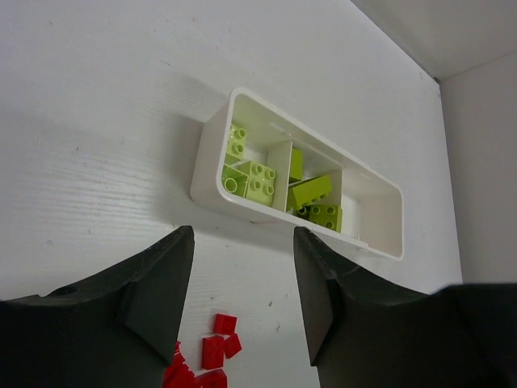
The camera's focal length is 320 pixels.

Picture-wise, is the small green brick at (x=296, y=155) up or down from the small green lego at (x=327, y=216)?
Up.
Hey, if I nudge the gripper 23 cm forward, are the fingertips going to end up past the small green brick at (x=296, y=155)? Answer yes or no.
Yes.
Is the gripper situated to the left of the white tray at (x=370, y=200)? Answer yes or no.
Yes.
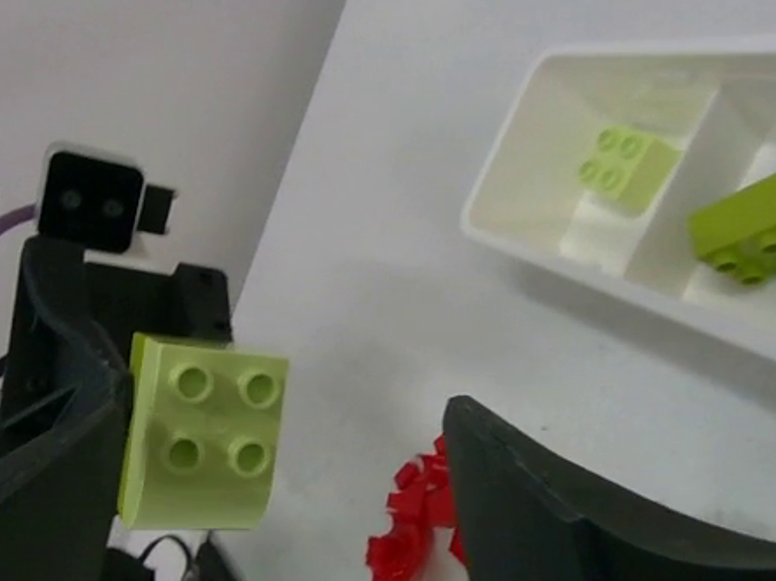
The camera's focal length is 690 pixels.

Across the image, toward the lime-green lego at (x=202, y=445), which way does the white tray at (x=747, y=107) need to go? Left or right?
Left.
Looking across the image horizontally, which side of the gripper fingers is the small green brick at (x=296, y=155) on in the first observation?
Right.
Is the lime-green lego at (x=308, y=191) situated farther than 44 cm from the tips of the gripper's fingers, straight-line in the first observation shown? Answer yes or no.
No.
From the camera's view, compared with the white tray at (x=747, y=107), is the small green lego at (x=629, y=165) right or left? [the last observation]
Left.
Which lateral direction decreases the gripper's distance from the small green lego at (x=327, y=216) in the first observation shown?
Right.
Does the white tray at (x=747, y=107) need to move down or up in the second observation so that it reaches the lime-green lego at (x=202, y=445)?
Down.
